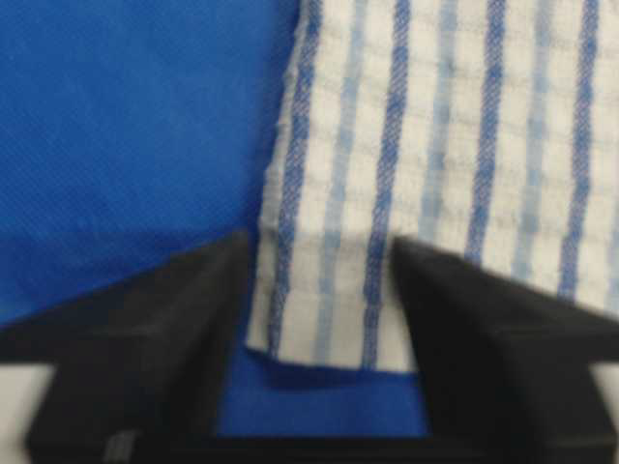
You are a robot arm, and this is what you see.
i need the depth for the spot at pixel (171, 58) Depth: 16.9 centimeters.
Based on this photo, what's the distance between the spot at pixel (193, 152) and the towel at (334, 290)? Straight line: 5.4 centimeters.
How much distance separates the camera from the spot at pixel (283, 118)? Roughly 16.5 centimeters from the viewpoint.
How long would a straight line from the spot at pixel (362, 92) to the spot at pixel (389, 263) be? The distance is about 4.7 centimeters.
